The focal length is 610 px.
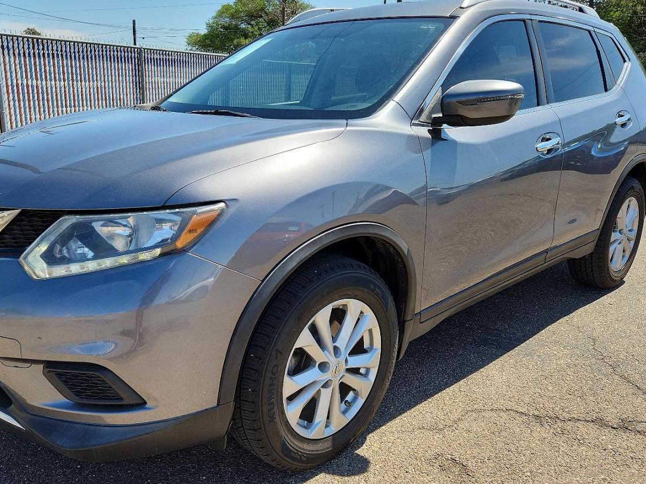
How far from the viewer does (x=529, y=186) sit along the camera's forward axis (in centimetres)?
302

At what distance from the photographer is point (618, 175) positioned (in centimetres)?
391

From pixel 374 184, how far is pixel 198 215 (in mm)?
707

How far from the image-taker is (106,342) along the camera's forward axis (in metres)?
1.67

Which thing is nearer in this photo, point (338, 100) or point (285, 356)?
point (285, 356)

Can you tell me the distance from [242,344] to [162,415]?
0.31m

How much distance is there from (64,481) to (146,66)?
34.3 ft

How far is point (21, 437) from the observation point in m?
1.86

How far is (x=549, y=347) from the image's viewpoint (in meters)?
3.47

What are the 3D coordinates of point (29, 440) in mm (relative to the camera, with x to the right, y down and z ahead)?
(-900, 611, 1827)

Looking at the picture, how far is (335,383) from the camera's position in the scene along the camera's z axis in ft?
7.24

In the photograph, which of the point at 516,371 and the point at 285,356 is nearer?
the point at 285,356

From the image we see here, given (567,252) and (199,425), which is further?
(567,252)

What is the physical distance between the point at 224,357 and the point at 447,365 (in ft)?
5.49

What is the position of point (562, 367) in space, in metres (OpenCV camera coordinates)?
(1.22, 0.64, 3.23)

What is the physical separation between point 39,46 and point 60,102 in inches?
35.8

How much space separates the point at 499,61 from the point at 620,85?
1463 millimetres

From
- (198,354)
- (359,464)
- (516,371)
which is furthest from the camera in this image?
(516,371)

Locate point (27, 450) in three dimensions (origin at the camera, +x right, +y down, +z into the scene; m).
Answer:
(-1.13, 0.80, 2.28)

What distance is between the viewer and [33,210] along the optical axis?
5.94 ft

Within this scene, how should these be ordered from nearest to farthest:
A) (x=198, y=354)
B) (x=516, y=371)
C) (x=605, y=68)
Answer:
(x=198, y=354) → (x=516, y=371) → (x=605, y=68)

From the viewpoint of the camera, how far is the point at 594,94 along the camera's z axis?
3.73 m

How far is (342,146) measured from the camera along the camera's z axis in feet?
7.07
